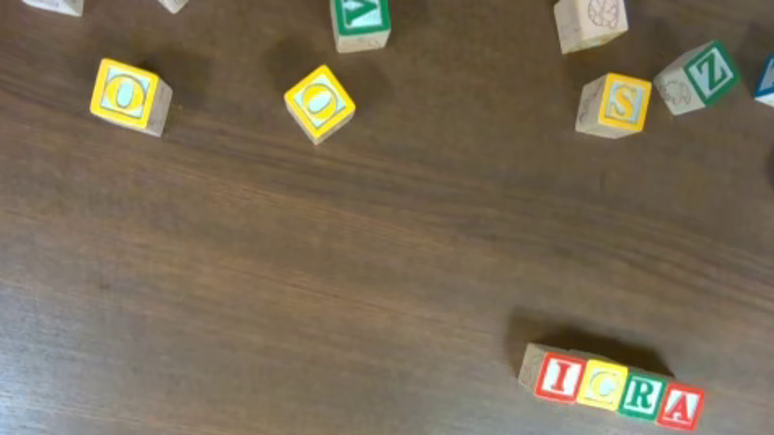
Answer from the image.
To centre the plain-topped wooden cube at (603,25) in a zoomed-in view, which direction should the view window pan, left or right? Right
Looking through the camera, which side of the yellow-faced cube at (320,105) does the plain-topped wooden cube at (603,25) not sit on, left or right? Left
